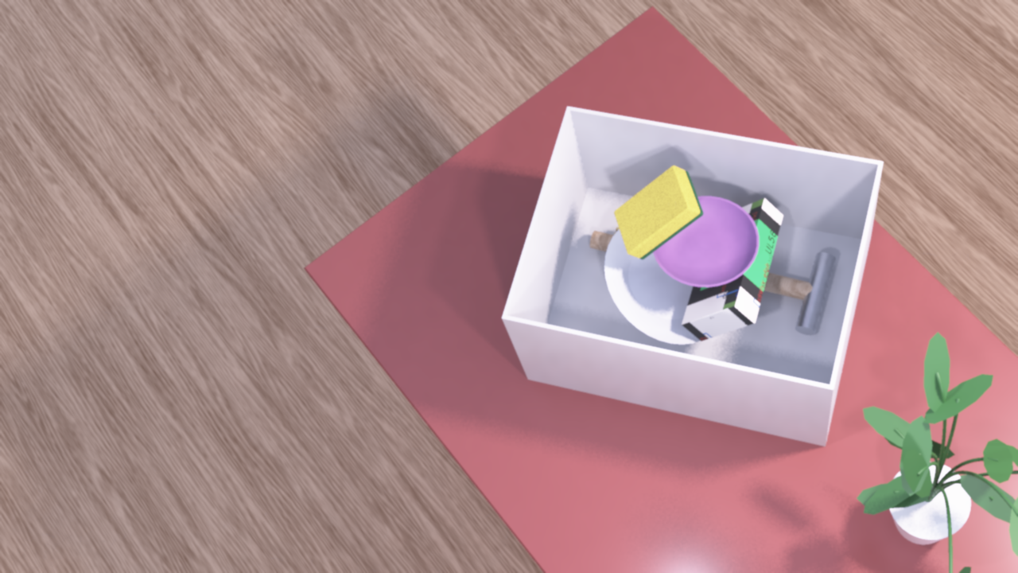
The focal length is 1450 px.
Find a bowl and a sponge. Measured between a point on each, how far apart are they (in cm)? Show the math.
Bowl: pixel (712, 246), depth ≈ 186.4 cm
Sponge: pixel (658, 212), depth ≈ 181.1 cm
Difference across the image ≈ 8.4 cm
Depth difference = 186.4 - 181.1 = 5.3 cm
Distance = √(difference across the image² + depth difference²) = √(8.4² + 5.3²) = 9.9 cm
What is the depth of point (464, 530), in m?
2.653
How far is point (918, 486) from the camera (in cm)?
150.9
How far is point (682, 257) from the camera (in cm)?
186.2
